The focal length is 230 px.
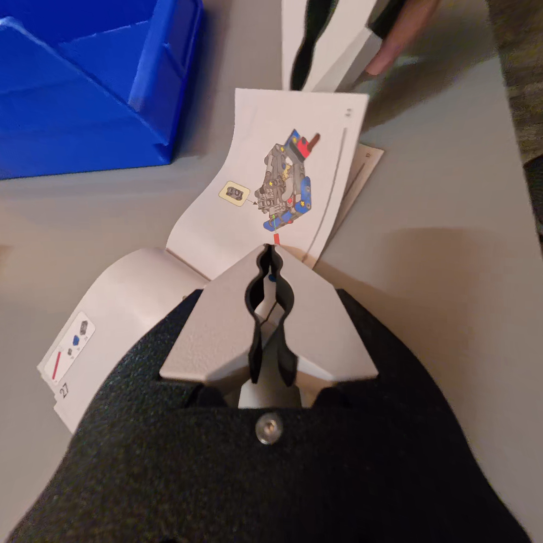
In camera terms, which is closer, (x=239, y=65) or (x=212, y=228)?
(x=212, y=228)

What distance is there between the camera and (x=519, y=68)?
0.917 m

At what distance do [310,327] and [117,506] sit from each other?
0.198ft

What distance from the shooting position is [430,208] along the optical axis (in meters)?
0.138

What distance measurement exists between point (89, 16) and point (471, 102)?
1.259 ft

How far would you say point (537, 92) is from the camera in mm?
879

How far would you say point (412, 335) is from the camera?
0.124 meters

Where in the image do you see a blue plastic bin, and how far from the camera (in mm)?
(88, 88), 122 mm

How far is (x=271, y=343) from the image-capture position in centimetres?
14.0

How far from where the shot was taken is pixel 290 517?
0.127ft

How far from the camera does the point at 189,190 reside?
18.3 centimetres

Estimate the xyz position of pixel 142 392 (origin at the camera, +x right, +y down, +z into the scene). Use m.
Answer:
(-0.034, 0.032, 0.060)

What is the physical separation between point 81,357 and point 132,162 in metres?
0.155

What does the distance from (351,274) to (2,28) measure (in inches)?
7.77

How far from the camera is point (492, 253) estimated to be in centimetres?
12.5

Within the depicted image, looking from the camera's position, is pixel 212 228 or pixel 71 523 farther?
pixel 212 228

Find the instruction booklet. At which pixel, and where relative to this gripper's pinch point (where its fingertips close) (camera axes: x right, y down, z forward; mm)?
[235, 223], offset (-26, -20, 9)

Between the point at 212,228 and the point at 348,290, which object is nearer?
the point at 348,290

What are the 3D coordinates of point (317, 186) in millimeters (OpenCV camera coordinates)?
(29, -53, 142)
